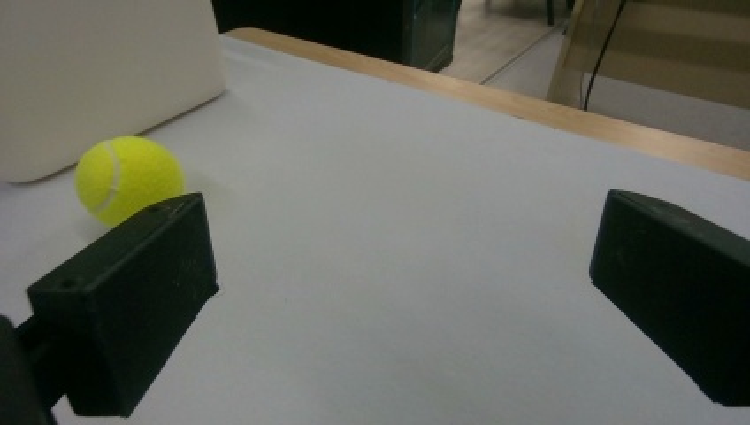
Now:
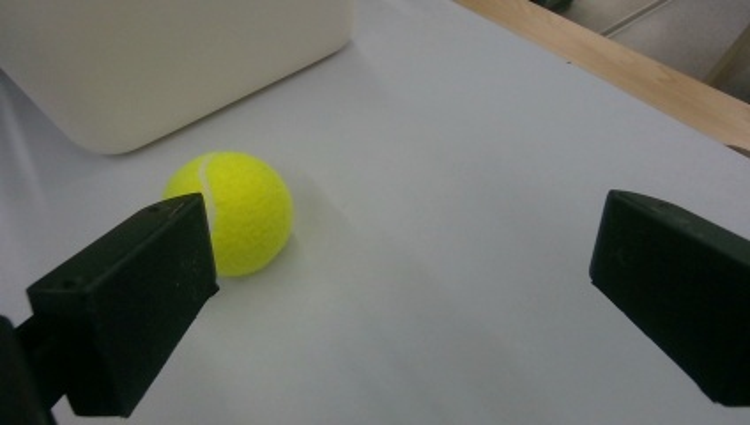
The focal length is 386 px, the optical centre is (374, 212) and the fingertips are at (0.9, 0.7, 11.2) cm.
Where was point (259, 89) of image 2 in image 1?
[153, 126]
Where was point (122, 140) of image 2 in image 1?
[34, 168]
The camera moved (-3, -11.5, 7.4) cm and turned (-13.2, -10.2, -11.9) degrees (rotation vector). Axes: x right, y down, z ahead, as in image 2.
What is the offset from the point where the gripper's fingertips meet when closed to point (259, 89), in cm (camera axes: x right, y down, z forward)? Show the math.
Same point in image 1: (153, 126)
Lens distortion: small
Corrected for the turn = (153, 126) rotated by (13.2, 10.2, 11.9) degrees = (252, -1)
Parallax in y = -1 - 89 = -90 px
Pixels from centre = -1 - 212 = -213 px
Depth = (focal length * move down - pixels from centre * move ahead) / parallax = (386 * (-11.5) - (-213) * 7.4) / (-90) = (-4439 - (-1576.2)) / (-90) = -2862.8 / (-90) = 31.8 cm
Right of the camera = (x - centre x) * depth / focal length = (259 - 374) * 31.8 / 386 = -9.5 cm
Down from the camera = (y - centre y) * depth / focal length = (89 - 212) * 31.8 / 386 = -10.1 cm
Offset = (right, down, depth) - fingertips = (-9.5, -10.1, 31.8) - (0.9, 0.7, 11.2) = (-10.4, -10.8, 20.6) cm
Is that point where the fingertips would close? no
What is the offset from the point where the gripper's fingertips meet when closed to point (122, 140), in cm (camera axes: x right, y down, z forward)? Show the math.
Same point in image 1: (34, 168)
Lens distortion: small
Corrected for the turn = (34, 168) rotated by (13.2, 10.2, 11.9) degrees = (145, 26)
Parallax in y = 26 - 140 = -114 px
Pixels from centre = 26 - 212 = -186 px
Depth = (focal length * move down - pixels from centre * move ahead) / parallax = (386 * (-11.5) - (-186) * 7.4) / (-114) = (-4439 - (-1376.4)) / (-114) = -3062.6 / (-114) = 26.9 cm
Right of the camera = (x - centre x) * depth / focal length = (122 - 374) * 26.9 / 386 = -17.6 cm
Down from the camera = (y - centre y) * depth / focal length = (140 - 212) * 26.9 / 386 = -5.0 cm
Offset = (right, down, depth) - fingertips = (-17.6, -5.0, 26.9) - (0.9, 0.7, 11.2) = (-18.5, -5.7, 15.7) cm
Is that point where the fingertips would close? no
